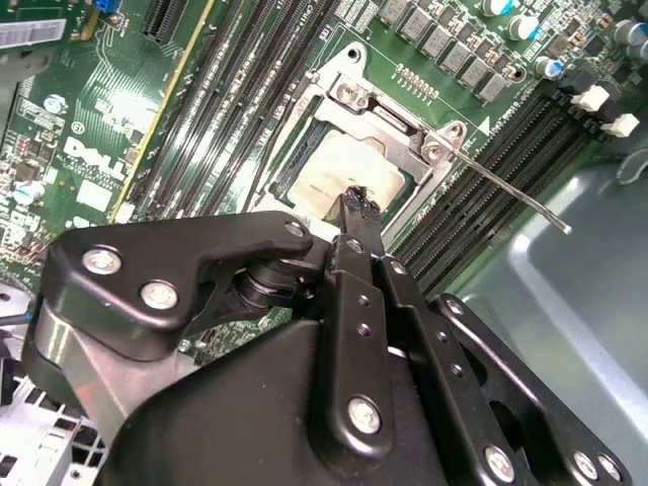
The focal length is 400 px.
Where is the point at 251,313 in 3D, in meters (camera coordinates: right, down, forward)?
(-0.019, 0.020, 0.109)

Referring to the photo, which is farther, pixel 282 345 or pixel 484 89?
pixel 484 89

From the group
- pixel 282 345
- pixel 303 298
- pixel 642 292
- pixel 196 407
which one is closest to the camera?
pixel 196 407

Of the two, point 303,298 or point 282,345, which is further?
point 303,298

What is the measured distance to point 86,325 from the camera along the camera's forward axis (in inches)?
2.59

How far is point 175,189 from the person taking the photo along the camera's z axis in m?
0.182

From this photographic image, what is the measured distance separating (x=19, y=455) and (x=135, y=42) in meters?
0.217

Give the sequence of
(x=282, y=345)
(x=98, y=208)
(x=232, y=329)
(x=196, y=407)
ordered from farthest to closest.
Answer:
(x=232, y=329) > (x=98, y=208) > (x=282, y=345) > (x=196, y=407)

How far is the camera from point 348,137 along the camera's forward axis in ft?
0.558

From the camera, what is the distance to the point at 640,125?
175 mm

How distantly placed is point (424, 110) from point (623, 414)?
0.132 m

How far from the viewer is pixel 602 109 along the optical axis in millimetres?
157

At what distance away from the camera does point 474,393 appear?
0.081 metres

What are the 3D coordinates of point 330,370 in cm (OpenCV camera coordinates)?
(0.1, 2.3, 7.0)

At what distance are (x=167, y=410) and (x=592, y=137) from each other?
194 millimetres

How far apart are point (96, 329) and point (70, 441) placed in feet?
0.717

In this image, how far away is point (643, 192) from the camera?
16.3 cm

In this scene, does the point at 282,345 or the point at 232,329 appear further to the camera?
the point at 232,329

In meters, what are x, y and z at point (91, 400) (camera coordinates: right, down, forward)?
(-0.038, 0.026, 0.064)

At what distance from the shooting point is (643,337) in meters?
0.138

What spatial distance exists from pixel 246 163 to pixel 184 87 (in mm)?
42

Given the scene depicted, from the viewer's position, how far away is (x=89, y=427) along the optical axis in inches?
9.39

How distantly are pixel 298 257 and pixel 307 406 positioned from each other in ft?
0.167
